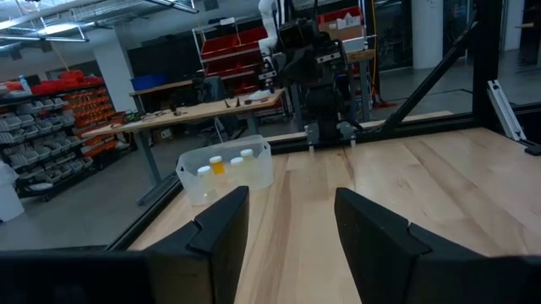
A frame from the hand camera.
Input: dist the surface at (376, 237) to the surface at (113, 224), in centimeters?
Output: 284.2
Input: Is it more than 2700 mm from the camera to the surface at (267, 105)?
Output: no
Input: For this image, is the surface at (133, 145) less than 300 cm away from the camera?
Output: no
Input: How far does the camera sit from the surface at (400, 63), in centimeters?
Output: 490.1
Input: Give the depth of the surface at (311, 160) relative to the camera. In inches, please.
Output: 26.2
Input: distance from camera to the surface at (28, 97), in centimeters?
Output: 342.7
